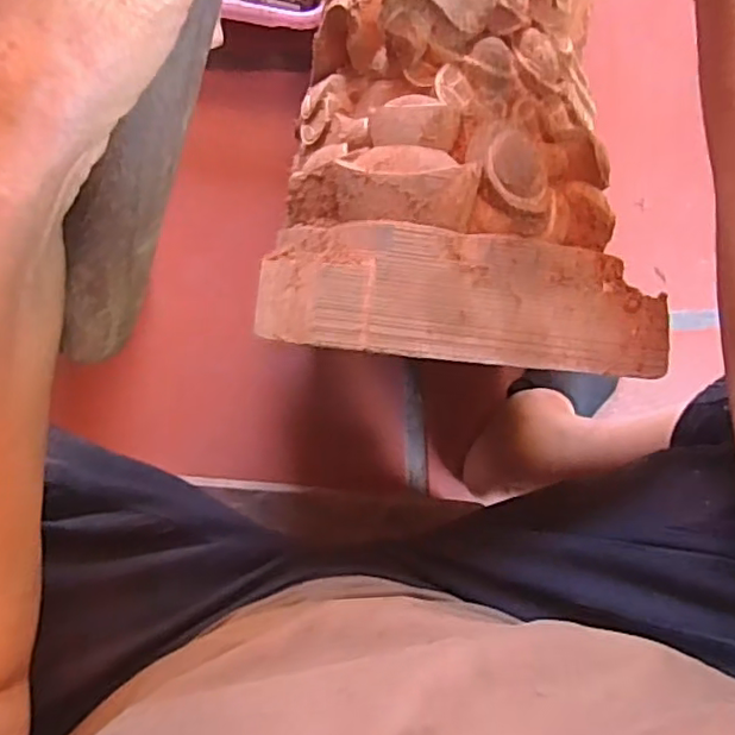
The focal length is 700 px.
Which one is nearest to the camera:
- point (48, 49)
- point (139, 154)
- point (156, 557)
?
point (48, 49)

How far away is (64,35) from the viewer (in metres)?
0.181

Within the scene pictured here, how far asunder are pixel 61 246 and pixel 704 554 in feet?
1.059

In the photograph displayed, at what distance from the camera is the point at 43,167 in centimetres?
19.6

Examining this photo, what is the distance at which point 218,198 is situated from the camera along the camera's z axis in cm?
62.7

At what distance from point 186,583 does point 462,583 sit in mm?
154

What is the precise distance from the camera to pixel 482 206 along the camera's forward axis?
0.364m

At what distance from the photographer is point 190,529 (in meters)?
0.404

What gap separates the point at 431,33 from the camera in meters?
0.375

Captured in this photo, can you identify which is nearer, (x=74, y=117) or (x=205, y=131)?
(x=74, y=117)

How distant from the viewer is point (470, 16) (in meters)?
0.368

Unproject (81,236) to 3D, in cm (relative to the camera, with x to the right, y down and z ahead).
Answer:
(-10.3, -5.0, 24.7)

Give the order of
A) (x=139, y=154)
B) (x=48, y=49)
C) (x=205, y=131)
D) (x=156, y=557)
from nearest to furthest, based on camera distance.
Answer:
(x=48, y=49) < (x=139, y=154) < (x=156, y=557) < (x=205, y=131)

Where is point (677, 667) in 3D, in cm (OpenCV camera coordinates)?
(12.6, 11.7, 30.7)

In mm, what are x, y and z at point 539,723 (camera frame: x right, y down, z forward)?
(63, 125, 280)

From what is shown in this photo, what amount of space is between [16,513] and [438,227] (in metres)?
0.222

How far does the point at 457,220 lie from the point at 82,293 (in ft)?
0.614

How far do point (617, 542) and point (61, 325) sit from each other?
301 millimetres

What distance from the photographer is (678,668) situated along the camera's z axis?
0.307m

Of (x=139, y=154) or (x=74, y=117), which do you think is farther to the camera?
(x=139, y=154)

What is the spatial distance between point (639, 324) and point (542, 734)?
0.193 m

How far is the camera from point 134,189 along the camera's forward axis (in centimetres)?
24.1
